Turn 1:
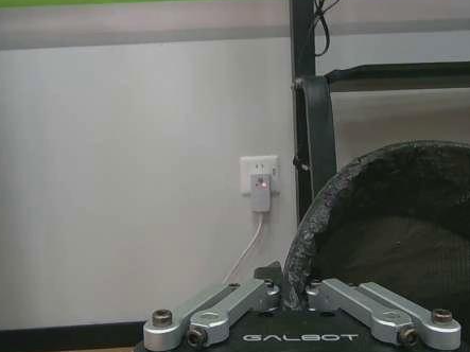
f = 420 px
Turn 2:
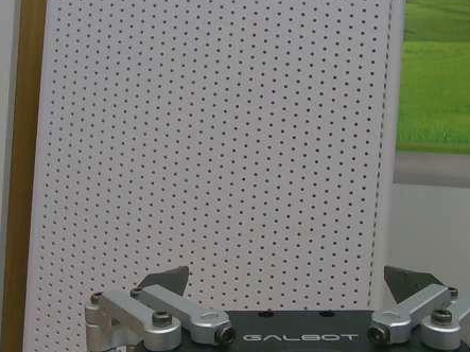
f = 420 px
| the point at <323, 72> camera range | 57.7 centimeters |
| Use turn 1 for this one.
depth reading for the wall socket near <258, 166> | 92.5 centimeters |
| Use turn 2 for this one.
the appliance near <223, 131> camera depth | 60.4 centimeters |
